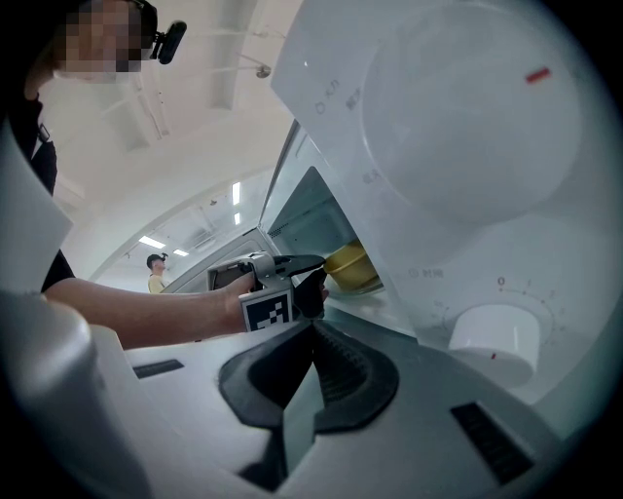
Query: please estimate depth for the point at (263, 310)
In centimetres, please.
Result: 13.2 cm
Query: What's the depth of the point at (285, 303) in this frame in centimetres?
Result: 14.6 cm
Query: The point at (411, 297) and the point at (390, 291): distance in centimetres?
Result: 6.6 cm
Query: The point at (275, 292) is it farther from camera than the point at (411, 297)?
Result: yes
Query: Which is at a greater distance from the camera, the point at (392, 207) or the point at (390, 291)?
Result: the point at (390, 291)
